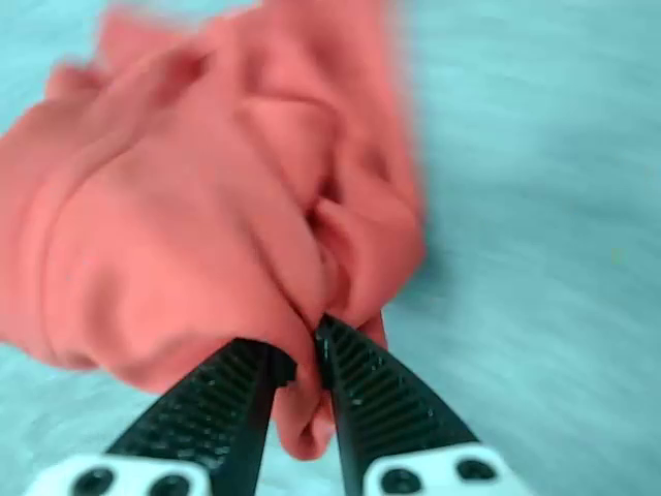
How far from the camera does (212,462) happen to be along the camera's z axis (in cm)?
8.0

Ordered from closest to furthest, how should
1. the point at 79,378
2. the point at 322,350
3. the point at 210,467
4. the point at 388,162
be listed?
the point at 210,467 → the point at 322,350 → the point at 388,162 → the point at 79,378

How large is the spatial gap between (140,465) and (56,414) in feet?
0.691

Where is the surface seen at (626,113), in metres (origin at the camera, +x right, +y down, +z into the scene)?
(0.131, -0.056, 0.201)

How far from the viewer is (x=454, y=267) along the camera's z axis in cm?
21.3

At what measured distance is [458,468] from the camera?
0.076m

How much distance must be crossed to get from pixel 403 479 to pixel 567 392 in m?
0.165

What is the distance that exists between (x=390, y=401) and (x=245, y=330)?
41mm

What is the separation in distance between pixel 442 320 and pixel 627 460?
0.099 m

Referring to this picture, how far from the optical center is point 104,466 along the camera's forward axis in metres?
0.075

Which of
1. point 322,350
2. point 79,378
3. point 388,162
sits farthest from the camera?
point 79,378

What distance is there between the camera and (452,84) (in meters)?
0.211

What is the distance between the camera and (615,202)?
0.663ft

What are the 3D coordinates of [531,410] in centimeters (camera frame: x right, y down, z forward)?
(9.4, 7.4, 20.9)

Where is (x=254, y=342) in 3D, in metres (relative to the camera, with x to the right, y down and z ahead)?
(-0.016, 0.024, 0.117)

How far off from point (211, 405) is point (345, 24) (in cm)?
17.4

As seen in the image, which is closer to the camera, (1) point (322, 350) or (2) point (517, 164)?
(1) point (322, 350)

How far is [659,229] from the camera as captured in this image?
0.200 meters

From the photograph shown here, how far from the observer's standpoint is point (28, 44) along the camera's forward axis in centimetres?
25.1

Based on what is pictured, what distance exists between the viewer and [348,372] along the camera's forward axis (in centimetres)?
10.4

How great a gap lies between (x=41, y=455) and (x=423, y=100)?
0.871ft

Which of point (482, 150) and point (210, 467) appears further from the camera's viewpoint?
point (482, 150)
